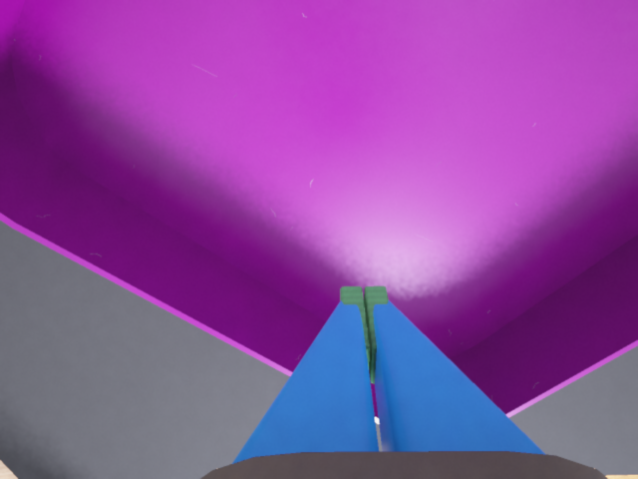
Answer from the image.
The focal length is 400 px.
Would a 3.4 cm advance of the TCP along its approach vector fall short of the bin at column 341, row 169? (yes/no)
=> Yes.
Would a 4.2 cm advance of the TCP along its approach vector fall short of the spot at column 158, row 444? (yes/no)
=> Yes.
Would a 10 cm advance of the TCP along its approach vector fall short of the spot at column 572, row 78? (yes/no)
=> No.
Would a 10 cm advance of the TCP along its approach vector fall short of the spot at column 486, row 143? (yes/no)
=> No.
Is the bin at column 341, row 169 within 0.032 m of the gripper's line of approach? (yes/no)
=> Yes.
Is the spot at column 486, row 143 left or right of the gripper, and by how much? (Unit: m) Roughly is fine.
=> For the spot at column 486, row 143: 0.06 m right.
